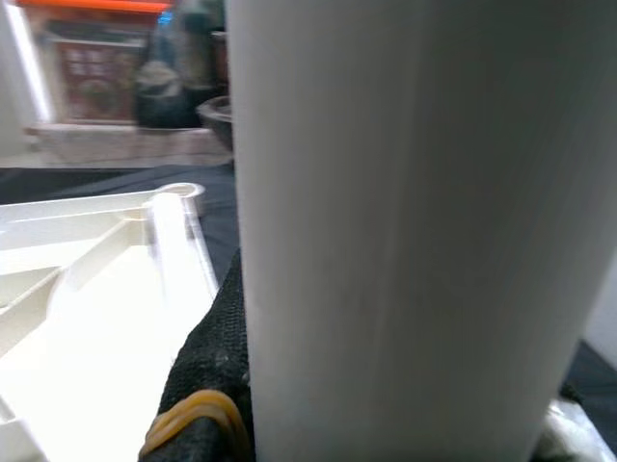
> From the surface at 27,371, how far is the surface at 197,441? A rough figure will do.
Close to 28 cm.
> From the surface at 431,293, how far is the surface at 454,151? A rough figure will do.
Close to 2 cm.
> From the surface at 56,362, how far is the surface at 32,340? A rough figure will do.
Close to 3 cm.
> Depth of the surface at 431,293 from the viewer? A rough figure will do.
Close to 5 cm.
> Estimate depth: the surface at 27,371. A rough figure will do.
27 cm or so.
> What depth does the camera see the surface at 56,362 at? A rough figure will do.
Maybe 28 cm.
